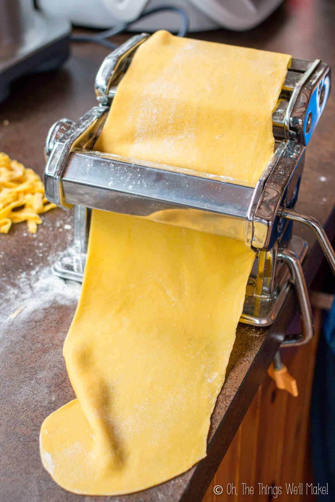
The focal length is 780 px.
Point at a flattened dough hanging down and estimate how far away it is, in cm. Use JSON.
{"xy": [163, 274], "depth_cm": 67.8}
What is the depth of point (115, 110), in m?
0.671
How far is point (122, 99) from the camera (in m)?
0.672
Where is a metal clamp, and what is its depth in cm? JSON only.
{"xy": [301, 297], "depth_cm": 70.0}
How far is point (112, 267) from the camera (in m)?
0.687
